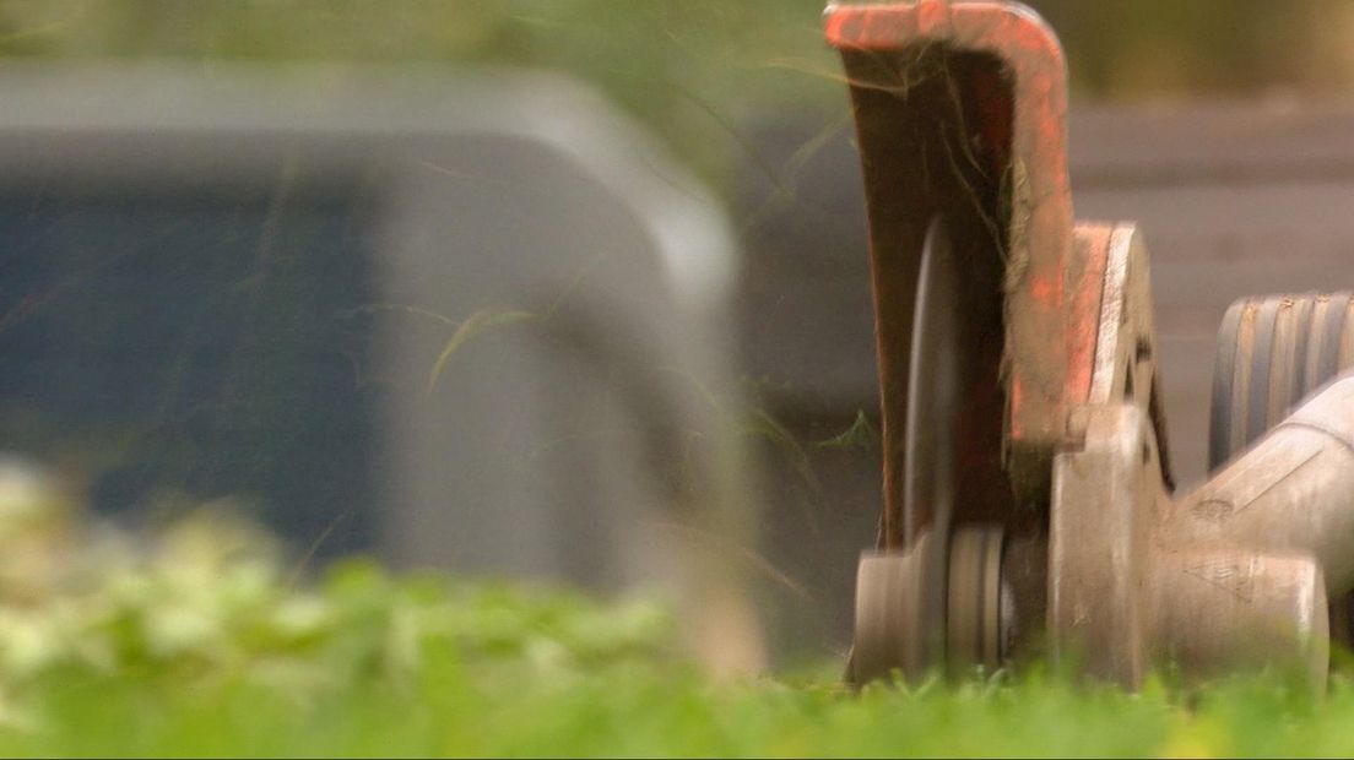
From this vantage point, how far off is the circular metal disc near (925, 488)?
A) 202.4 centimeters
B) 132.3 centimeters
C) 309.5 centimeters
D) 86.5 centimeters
D
